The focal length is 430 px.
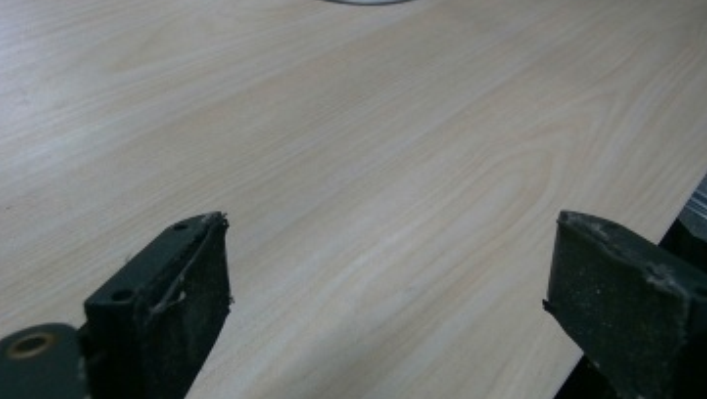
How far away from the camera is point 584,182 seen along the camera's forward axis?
20.6cm

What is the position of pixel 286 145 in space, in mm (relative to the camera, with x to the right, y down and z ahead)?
(-31, -25, 197)

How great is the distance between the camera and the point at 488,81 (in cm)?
25.0

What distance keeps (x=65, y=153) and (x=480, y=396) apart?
18.8cm

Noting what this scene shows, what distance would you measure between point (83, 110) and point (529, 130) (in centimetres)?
22.0

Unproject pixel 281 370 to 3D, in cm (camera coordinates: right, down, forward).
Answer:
(-2.3, 5.4, 13.4)

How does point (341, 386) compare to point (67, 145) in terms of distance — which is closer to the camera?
point (341, 386)

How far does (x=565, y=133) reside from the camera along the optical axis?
0.228 metres

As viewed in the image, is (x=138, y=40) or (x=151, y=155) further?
(x=138, y=40)

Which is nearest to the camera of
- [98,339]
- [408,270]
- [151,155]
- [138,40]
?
[98,339]

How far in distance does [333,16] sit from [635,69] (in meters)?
0.203

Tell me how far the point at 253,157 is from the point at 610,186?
17.1 centimetres

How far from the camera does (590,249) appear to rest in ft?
0.264

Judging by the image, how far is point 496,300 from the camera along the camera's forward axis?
0.523 feet

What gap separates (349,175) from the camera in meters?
0.190

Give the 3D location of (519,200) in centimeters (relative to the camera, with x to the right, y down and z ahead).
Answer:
(7.6, 0.0, 19.3)

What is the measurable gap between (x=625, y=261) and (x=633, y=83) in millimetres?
251

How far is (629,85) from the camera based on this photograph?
267mm

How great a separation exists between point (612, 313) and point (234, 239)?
0.127m

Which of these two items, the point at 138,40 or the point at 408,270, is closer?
the point at 408,270

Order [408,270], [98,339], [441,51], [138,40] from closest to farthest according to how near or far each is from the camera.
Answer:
[98,339], [408,270], [138,40], [441,51]

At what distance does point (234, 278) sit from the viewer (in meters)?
0.152

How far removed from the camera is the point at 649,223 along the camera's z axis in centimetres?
19.4
